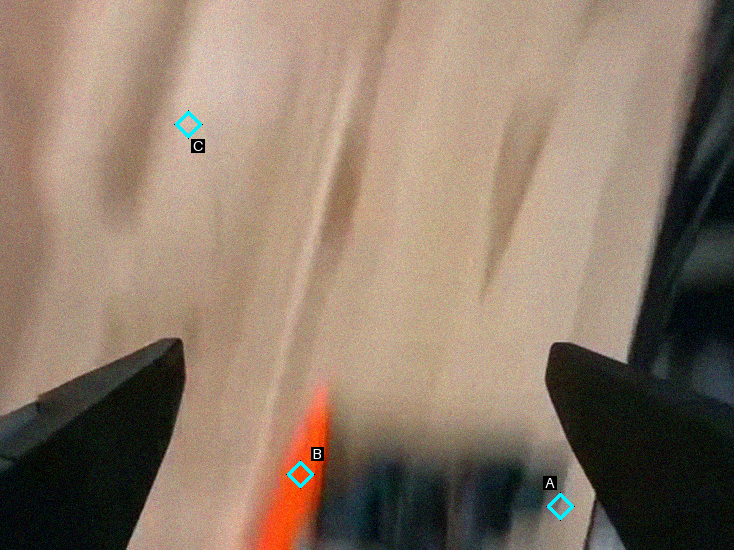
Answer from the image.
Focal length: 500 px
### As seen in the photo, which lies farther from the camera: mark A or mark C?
Mark A.

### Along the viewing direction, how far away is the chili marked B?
About 257 mm.

